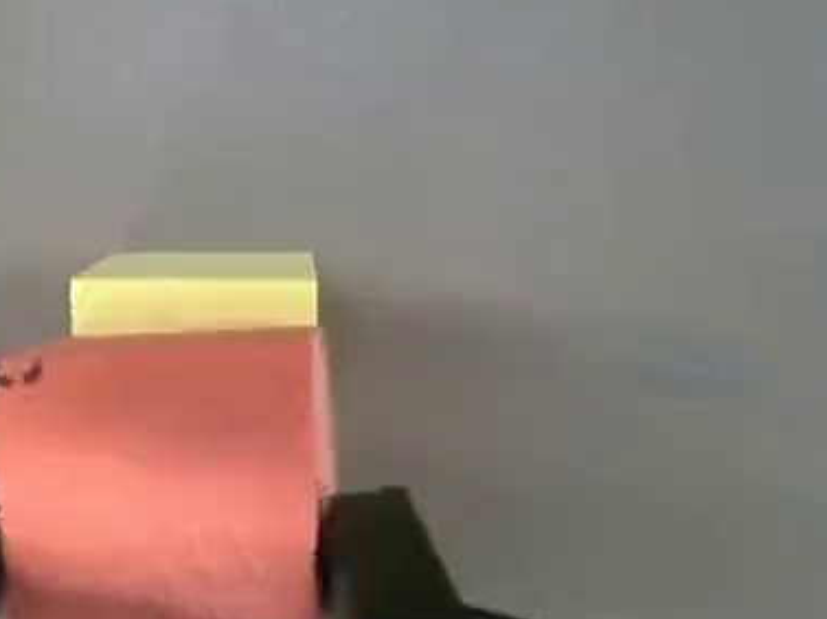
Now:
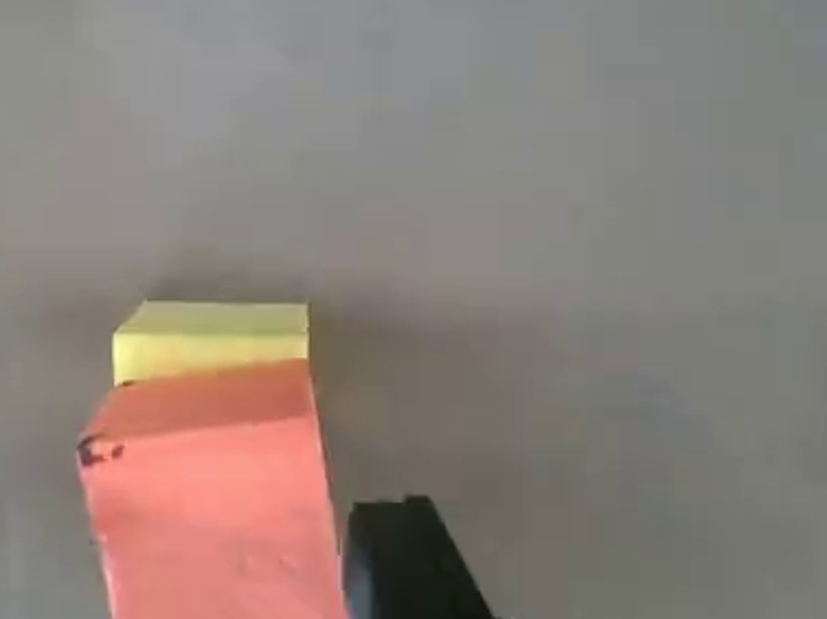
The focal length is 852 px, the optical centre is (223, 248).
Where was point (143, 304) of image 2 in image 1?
[112, 255]
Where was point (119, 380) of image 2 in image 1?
[75, 333]
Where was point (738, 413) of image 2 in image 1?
out of view
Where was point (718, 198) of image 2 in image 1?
[805, 119]
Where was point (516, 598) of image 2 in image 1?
[565, 605]
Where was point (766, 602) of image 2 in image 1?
out of view
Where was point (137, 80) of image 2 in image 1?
out of view
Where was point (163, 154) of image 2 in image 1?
[136, 73]
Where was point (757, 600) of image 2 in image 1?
out of view
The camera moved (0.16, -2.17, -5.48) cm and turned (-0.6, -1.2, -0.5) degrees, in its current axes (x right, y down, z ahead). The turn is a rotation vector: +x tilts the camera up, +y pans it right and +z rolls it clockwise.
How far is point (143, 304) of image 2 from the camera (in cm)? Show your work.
In image 1: (112, 255)
Lens distortion: small
Corrected for the turn = (112, 255) rotated by (0.6, 1.2, 0.5) degrees = (130, 245)
Disparity in y = 245 - 304 = -59 px
Pixels from centre = 245 - 248 = -3 px
Depth = (focal length * move down - pixels from centre * move ahead) / disparity = (852 * (-2.17) - (-3) * (-5.48)) / (-59) = (-1848.84 - 16.44) / (-59) = -1865.28 / (-59) = 31.6 cm
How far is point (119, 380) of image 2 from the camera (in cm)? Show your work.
In image 1: (75, 333)
Lens distortion: small
Corrected for the turn = (75, 333) rotated by (0.6, 1.2, 0.5) degrees = (93, 323)
Disparity in y = 323 - 380 = -57 px
Pixels from centre = 323 - 248 = 75 px
Depth = (focal length * move down - pixels from centre * move ahead) / disparity = (852 * (-2.17) - 75 * (-5.48)) / (-57) = (-1848.84 - (-411)) / (-57) = -1437.84 / (-57) = 25.2 cm
